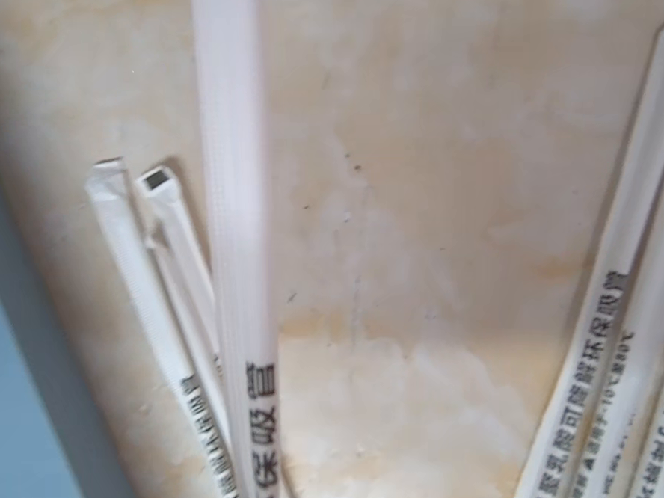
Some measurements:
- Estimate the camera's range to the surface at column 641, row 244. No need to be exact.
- 0.19 m.
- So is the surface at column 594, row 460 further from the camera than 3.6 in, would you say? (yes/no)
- Yes.
